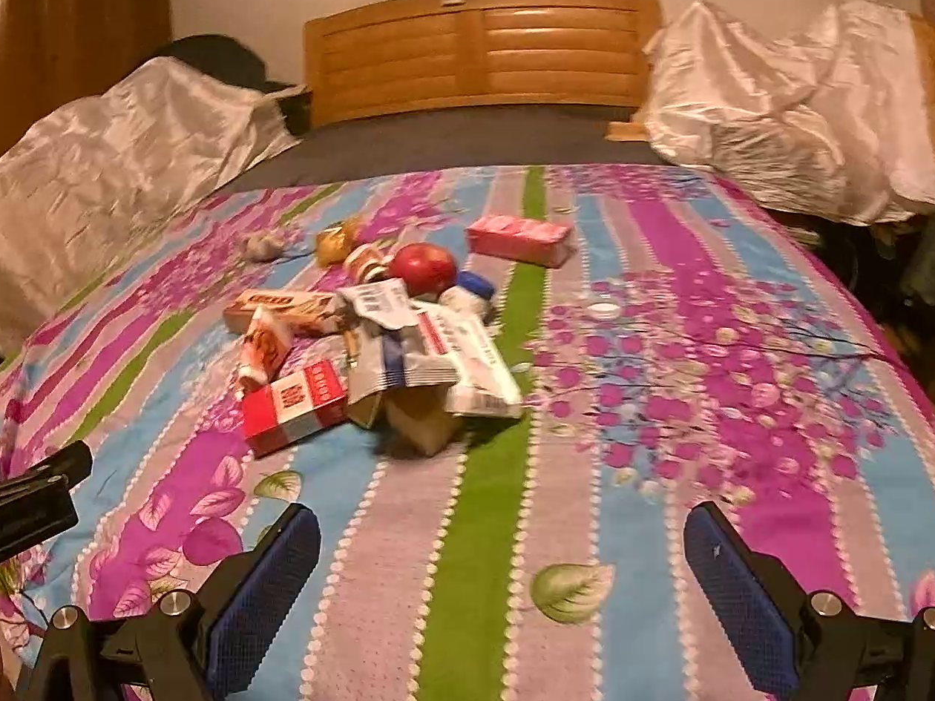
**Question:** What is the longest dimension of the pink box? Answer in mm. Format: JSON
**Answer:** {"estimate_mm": 138}

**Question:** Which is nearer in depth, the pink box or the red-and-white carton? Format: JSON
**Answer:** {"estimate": "red-and-white carton"}

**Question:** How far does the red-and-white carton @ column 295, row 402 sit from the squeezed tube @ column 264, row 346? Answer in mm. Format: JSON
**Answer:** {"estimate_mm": 81}

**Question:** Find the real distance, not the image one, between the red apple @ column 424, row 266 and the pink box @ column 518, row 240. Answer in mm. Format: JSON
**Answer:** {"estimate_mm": 146}

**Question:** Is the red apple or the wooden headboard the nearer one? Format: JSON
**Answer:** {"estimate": "red apple"}

